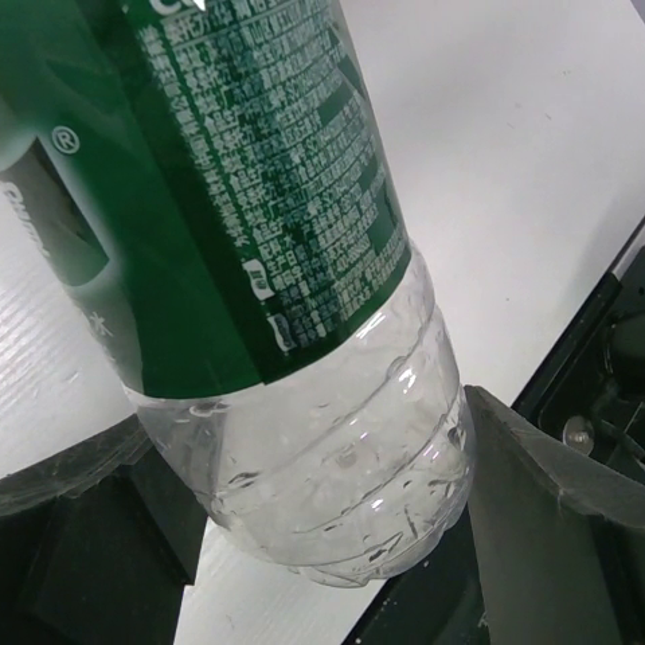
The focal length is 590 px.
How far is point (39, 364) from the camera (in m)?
0.266
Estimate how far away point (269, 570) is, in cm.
30.4
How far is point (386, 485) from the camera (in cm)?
10.0
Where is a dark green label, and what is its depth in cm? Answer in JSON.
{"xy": [167, 120], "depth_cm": 6.5}
